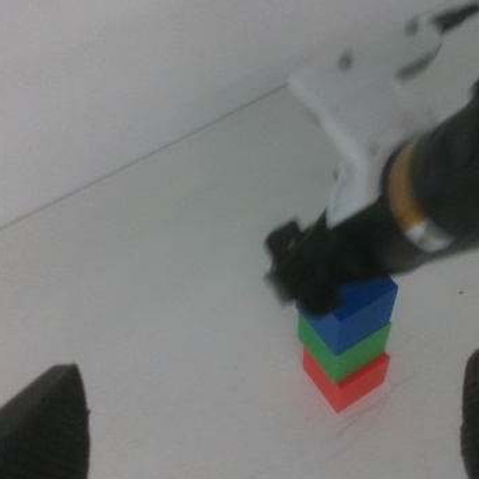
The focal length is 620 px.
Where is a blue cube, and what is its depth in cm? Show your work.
Position in the image: (361, 316)
Edges: (316, 330), (395, 299)
Size in pixels = sqrt((395 - 316)^2 + (330 - 299)^2) = 85 px
Real size ≈ 6.0 cm
Depth = focal length * real size / size in pixels = 620 * 6.0 / 85 = 43.8 cm
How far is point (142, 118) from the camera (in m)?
0.671
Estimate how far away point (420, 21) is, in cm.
32.7
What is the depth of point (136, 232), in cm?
66.7
